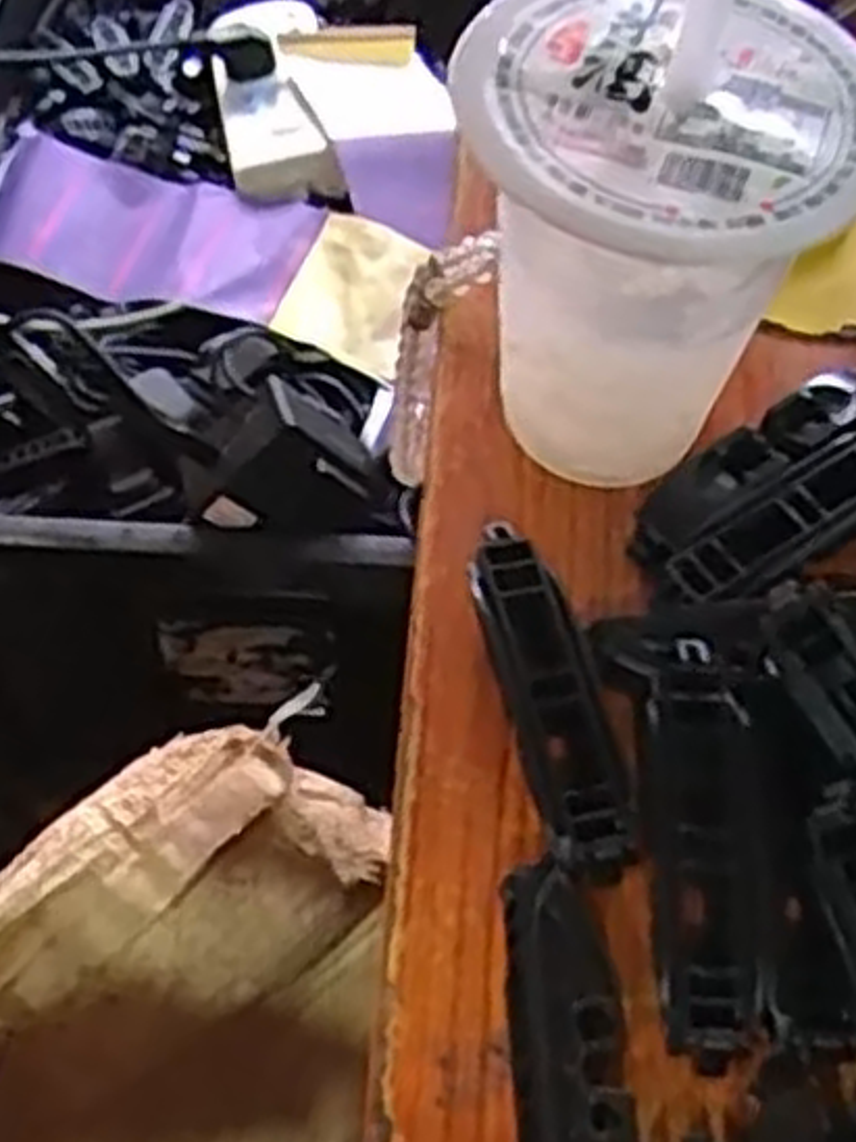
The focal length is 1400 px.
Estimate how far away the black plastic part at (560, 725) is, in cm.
30.1
